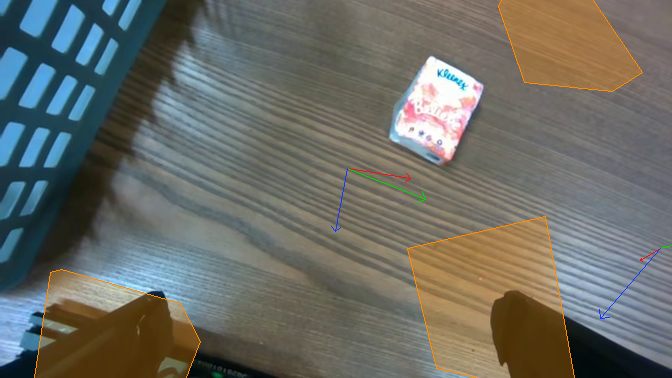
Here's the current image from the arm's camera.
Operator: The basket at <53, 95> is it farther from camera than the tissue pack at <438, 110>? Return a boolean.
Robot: False
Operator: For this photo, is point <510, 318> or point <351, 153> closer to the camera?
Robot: Point <510, 318>.
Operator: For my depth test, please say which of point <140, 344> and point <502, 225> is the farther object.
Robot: Point <502, 225>.
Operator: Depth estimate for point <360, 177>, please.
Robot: 11.8 in.
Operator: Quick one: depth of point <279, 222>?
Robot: 11.6 in.
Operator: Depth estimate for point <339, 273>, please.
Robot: 11.7 in.
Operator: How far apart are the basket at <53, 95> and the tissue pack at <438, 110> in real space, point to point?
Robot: 10.4 in.
